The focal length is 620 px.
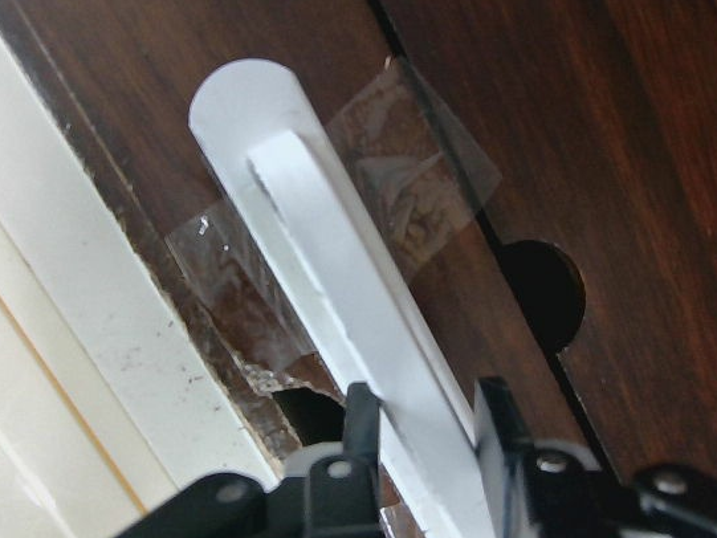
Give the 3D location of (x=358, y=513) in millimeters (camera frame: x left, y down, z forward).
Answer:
(0, 37, 94)

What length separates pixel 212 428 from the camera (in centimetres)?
19.1

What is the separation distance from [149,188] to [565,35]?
13.0 centimetres

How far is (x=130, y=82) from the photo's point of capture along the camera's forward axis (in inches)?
6.68

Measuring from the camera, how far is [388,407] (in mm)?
152

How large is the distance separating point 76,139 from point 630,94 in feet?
0.533

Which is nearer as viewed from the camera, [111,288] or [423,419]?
[423,419]

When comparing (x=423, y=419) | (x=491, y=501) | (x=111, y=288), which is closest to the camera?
(x=491, y=501)

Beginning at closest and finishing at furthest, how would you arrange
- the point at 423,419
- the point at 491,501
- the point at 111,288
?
the point at 491,501 < the point at 423,419 < the point at 111,288

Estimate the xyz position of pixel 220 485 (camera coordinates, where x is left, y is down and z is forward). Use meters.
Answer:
(0.023, 0.036, 0.106)

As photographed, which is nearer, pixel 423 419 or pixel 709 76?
pixel 423 419

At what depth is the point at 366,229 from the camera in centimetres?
15.6

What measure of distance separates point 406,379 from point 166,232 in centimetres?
7.9

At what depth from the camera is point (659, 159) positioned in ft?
0.626

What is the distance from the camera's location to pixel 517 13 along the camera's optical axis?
17.9 cm

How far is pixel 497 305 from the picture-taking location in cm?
19.1

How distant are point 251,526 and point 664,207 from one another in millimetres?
159

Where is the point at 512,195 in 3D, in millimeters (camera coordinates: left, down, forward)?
(-47, -22, 186)

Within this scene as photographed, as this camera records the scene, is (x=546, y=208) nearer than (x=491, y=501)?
No

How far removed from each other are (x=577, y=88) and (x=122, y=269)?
14.5cm

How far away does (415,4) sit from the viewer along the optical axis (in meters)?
0.176

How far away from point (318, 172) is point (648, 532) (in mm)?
100

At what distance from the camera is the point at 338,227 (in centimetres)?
15.0
